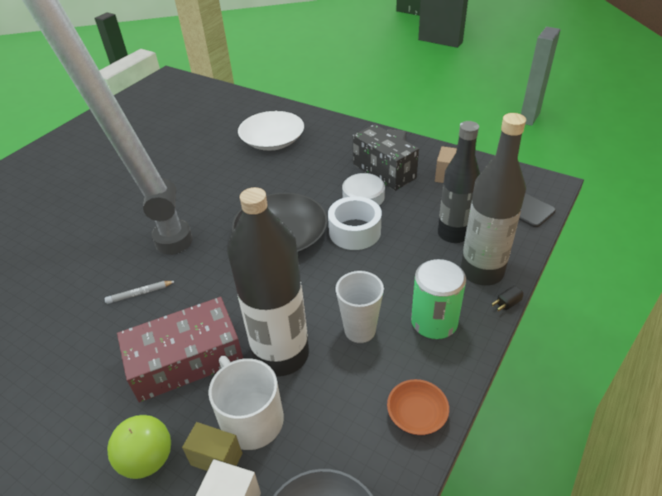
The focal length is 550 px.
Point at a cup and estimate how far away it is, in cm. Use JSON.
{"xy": [359, 293], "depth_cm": 85.8}
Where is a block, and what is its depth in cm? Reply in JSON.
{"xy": [211, 446], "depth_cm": 69.0}
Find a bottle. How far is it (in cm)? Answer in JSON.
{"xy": [459, 186], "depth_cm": 92.5}
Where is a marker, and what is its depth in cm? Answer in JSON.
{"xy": [137, 292], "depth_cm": 94.7}
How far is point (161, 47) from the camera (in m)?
3.51
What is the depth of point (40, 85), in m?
3.19
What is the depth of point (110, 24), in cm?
296.8
